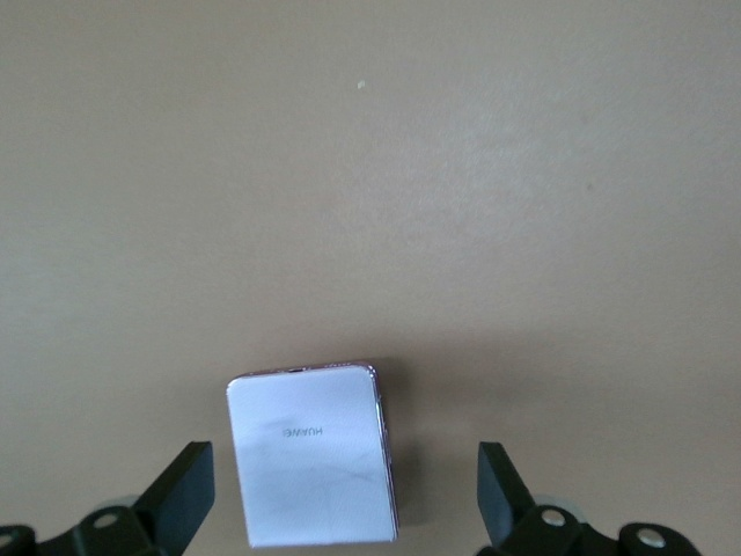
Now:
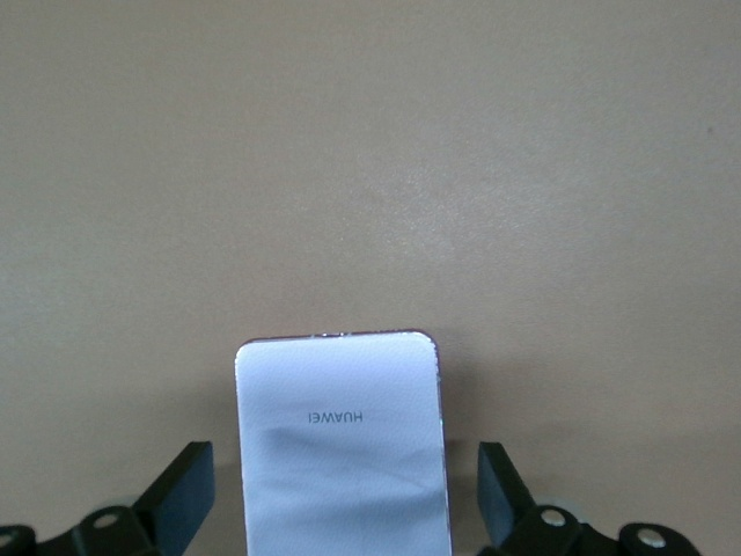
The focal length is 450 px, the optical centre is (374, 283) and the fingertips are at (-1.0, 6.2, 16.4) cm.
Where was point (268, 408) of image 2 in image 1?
[253, 426]
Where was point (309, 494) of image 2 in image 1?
[288, 488]
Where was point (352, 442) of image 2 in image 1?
[315, 450]
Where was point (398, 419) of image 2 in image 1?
[348, 432]
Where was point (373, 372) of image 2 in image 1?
[327, 398]
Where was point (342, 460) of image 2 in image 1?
[309, 463]
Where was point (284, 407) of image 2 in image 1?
[265, 425]
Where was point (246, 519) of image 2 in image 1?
[244, 507]
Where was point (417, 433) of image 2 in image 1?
[363, 441]
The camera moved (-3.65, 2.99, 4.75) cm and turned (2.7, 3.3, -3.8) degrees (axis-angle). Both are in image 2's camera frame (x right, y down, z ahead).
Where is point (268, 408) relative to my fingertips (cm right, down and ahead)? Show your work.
Match in image 1: (253, 426)
Lens distortion: small
With the camera's turn undone = (253, 426) rotated by (-2.7, -3.3, 3.8) degrees = (212, 443)
Parallax in x = 212 − 268 = -56 px
Pixels from centre = 212 − 374 = -162 px
Depth = (focal length × move right − pixels from centre × move ahead) / parallax = (450 × (-3.65) − (-162) × 4.75) / (-56) = (-1642.5 − (-769.5)) / (-56) = -873 / (-56) = 15.6 cm
Right of the camera = (x − centre x) × depth / focal length = (268 − 374) × 15.6 / 450 = -3.7 cm
Down from the camera = (y − centre y) × depth / focal length = (408 − 283) × 15.6 / 450 = 4.3 cm
Offset = (right, down, depth) − fingertips = (-3.7, 4.3, 15.6) − (-1.0, 6.2, 16.4) = (-2.7, -1.9, -0.8) cm
Would the fingertips close on that exact spot? no
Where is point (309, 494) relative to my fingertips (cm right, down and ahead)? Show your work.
Match in image 1: (288, 488)
Lens distortion: small
With the camera's turn undone = (288, 488) rotated by (-2.7, -3.3, 3.8) degrees = (244, 510)
Parallax in x = 244 − 309 = -65 px
Pixels from centre = 244 − 374 = -130 px
Depth = (focal length × move right − pixels from centre × move ahead) / parallax = (450 × (-3.65) − (-130) × 4.75) / (-65) = (-1642.5 − (-617.5)) / (-65) = -1025 / (-65) = 15.8 cm
Right of the camera = (x − centre x) × depth / focal length = (309 − 374) × 15.8 / 450 = -2.3 cm
Down from the camera = (y − centre y) × depth / focal length = (494 − 283) × 15.8 / 450 = 7.4 cm
Offset = (right, down, depth) − fingertips = (-2.3, 7.4, 15.8) − (-1.0, 6.2, 16.4) = (-1.3, 1.2, -0.6) cm
Would the fingertips close on that exact spot? maybe
